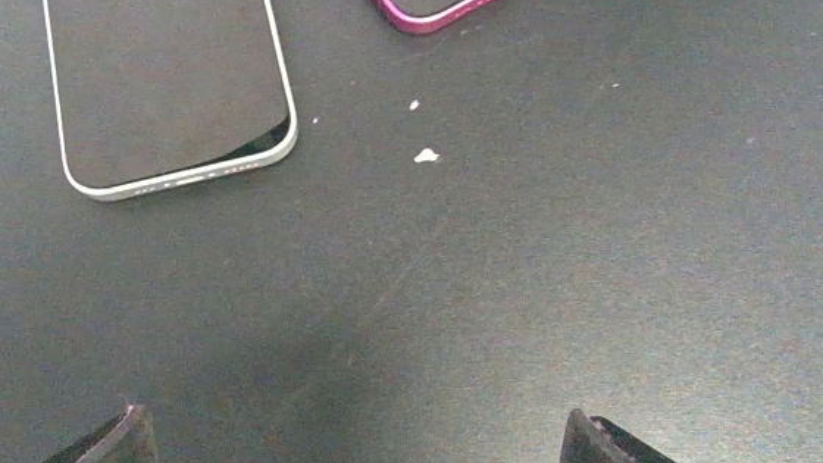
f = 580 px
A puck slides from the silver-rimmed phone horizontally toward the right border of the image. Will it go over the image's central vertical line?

yes

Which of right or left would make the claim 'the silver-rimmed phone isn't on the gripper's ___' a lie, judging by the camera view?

left

